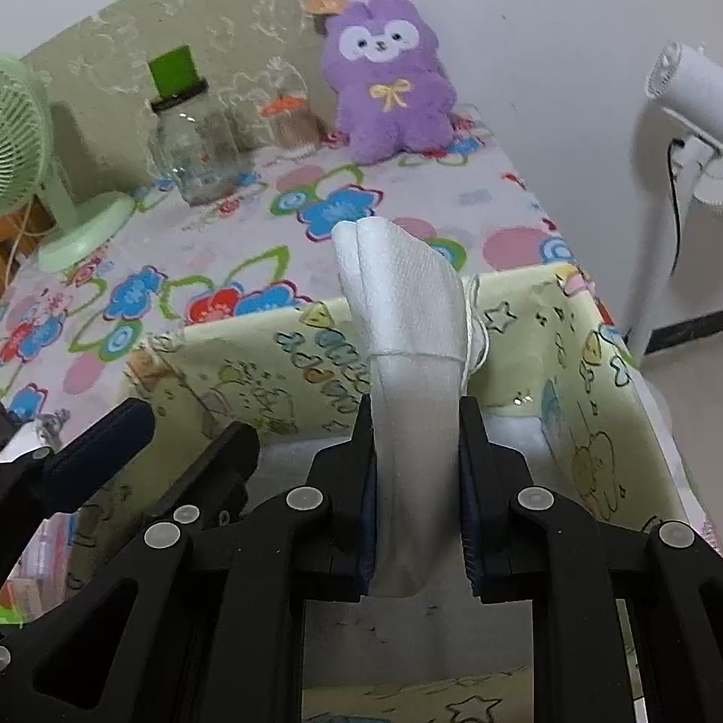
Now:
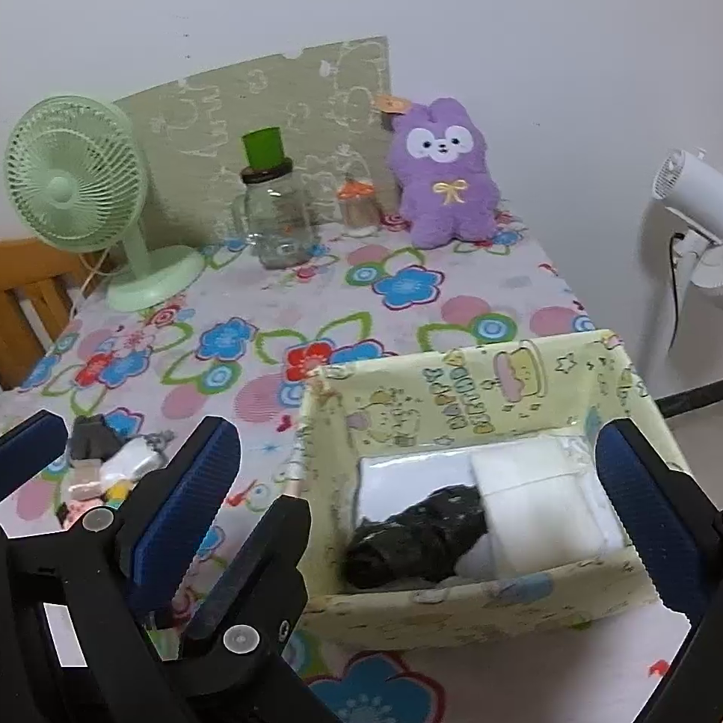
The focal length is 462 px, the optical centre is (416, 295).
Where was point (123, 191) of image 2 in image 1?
[23, 144]
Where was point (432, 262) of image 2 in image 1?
[371, 179]
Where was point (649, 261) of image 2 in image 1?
[644, 170]
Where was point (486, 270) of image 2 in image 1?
[435, 185]
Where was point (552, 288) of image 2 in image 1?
[517, 204]
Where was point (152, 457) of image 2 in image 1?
[39, 445]
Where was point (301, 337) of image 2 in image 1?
[209, 284]
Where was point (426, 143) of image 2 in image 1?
[361, 42]
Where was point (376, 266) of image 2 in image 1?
[307, 190]
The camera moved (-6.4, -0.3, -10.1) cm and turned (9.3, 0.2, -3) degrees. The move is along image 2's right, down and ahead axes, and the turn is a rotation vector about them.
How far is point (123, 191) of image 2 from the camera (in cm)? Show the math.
In image 1: (23, 144)
Lens distortion: too large to triangulate
Estimated depth ≈ 46.7 cm
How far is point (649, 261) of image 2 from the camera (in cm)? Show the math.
In image 1: (644, 170)
Lens distortion: too large to triangulate
Estimated depth ≈ 84.7 cm
